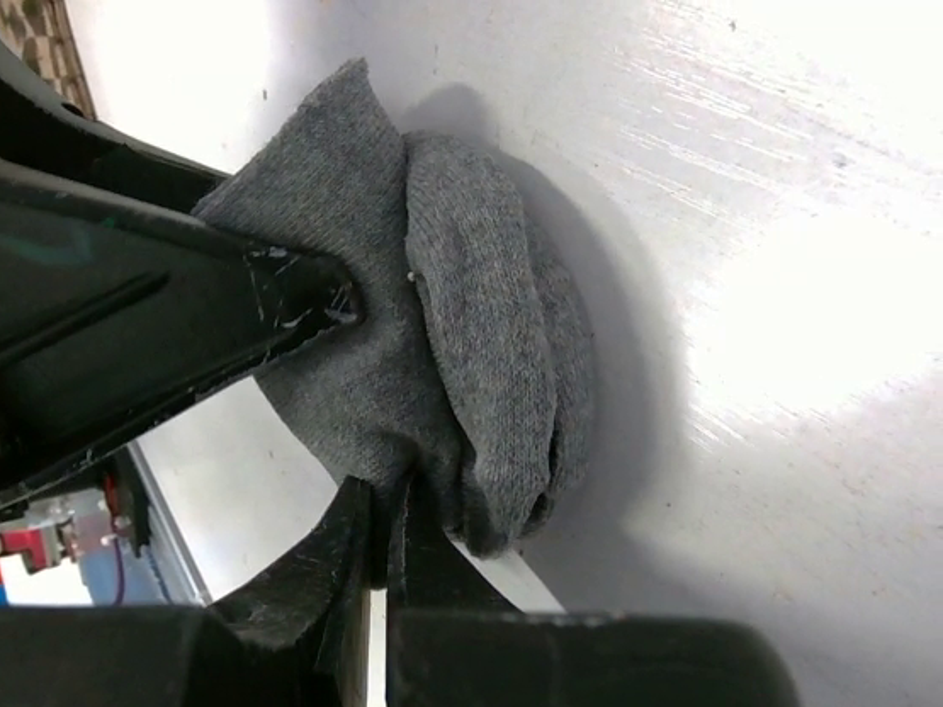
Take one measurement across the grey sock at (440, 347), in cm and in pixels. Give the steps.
Real size ≈ 8.2 cm
Edge pixels: (256, 157), (573, 484)
Apparent size = √((573 − 256)² + (484 − 157)²) = 455 px
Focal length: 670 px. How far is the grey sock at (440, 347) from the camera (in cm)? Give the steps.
Depth = focal length × real size / apparent size = 670 × 8.2 / 455 = 12.1 cm
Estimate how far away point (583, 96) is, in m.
0.107
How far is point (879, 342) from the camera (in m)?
0.079
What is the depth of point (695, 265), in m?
0.097
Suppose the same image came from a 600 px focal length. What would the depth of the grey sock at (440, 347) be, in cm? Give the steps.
Depth = focal length × real size / apparent size = 600 × 8.2 / 455 = 10.8 cm
